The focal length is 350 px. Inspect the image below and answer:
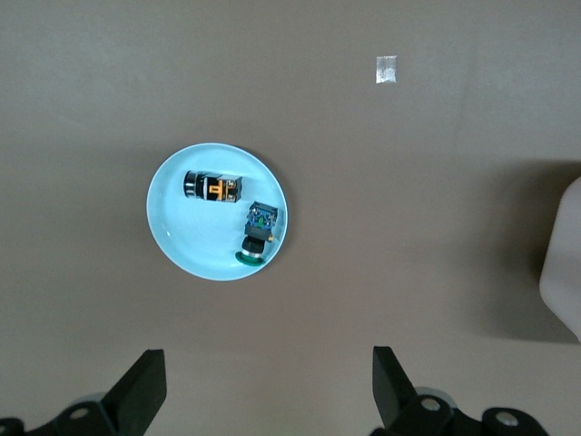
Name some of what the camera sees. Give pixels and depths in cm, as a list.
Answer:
- green-capped switch (259, 232): 44.6 cm
- blue plate (182, 241): 48.4 cm
- small tape scrap (387, 69): 40.9 cm
- orange switch (210, 187): 42.7 cm

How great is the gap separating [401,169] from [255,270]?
230 millimetres

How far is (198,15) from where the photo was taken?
0.41 metres

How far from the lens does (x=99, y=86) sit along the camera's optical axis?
43.5 centimetres

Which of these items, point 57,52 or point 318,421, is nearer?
point 57,52

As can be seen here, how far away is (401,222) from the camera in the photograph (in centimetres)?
46.2

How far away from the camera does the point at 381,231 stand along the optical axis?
1.532ft

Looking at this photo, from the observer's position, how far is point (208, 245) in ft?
1.59

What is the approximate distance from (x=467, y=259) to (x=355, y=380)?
24.7 centimetres

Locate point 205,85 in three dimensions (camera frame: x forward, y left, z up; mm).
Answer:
(427, 107, 166)

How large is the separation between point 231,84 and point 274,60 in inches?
2.36

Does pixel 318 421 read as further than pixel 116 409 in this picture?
Yes

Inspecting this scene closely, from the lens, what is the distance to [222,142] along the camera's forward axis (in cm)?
44.6

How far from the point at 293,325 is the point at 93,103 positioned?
402 millimetres

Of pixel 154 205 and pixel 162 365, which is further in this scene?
pixel 154 205

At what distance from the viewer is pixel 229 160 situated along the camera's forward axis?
44.7 centimetres

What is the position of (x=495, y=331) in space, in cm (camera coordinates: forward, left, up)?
(49.9, -28.9, -15.6)

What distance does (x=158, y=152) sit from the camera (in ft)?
1.49
